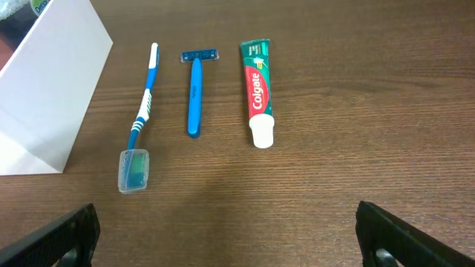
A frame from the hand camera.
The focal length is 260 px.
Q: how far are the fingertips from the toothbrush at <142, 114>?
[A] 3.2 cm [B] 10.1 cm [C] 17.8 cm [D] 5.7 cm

C

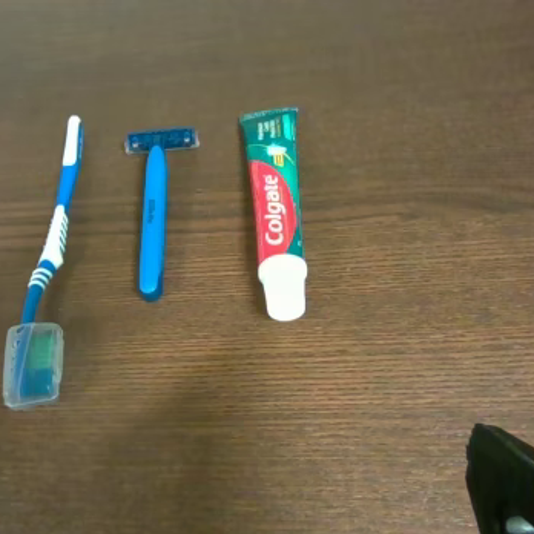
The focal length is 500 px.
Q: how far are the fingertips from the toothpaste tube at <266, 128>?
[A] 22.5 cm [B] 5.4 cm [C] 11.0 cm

A

